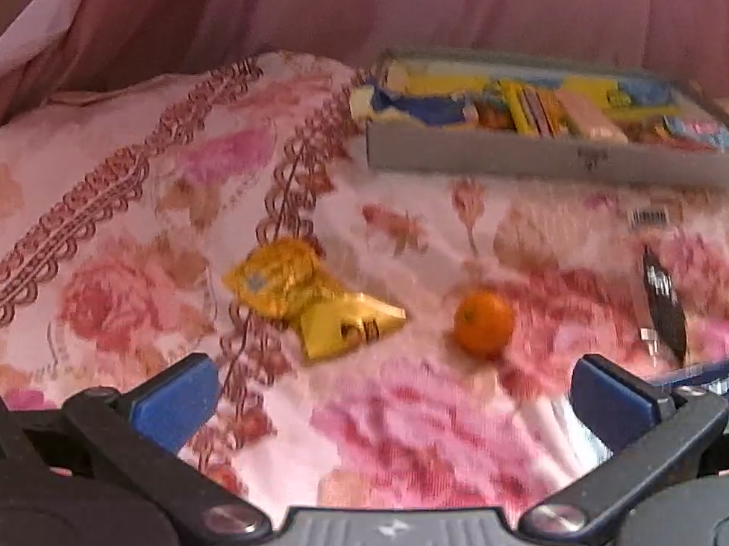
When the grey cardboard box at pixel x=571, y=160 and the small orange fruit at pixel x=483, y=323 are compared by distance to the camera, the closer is the small orange fruit.
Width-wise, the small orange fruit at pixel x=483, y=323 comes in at 37 mm.
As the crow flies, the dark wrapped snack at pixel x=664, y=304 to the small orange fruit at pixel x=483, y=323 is 130 mm.
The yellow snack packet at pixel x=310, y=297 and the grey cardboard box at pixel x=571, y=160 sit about 213 mm from each other.
